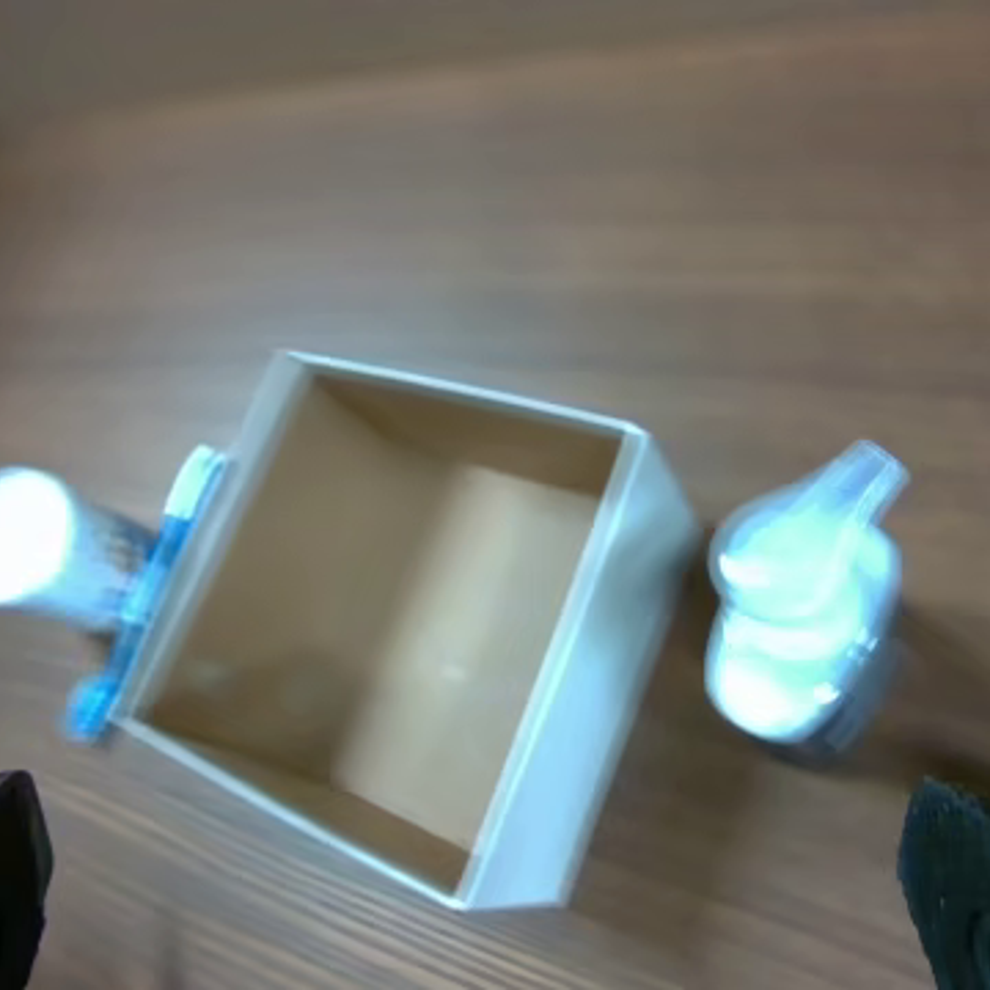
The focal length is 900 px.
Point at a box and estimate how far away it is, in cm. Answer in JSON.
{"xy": [400, 650], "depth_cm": 46.0}
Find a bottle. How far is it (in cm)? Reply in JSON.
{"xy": [801, 554], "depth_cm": 23.5}
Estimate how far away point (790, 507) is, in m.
0.243
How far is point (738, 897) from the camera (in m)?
0.359
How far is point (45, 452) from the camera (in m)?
0.629
